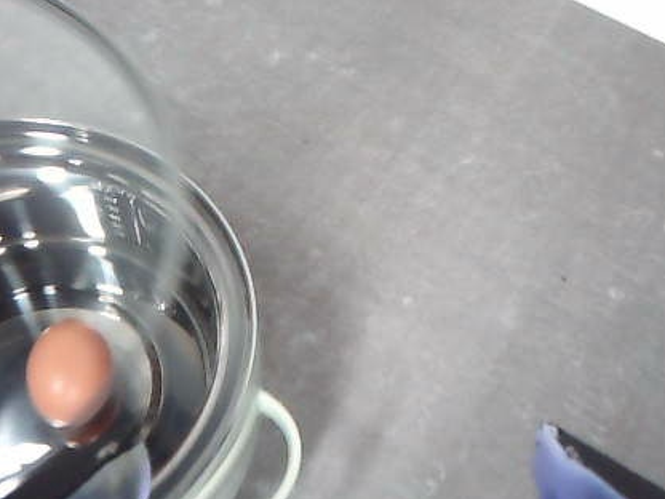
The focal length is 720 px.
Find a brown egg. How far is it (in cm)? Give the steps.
Pixel: (69, 368)
Edge pixels: (61, 322), (78, 424)
Apparent span = √((78 - 61)² + (424 - 322)²) = 103 px
Real span ≈ 5.5 cm
Distance = focal length × real span / apparent span = 720 × 5.5 / 103 = 38.4 cm
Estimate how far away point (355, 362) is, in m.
0.486
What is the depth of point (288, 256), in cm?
51.5
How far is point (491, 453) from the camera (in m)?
0.470
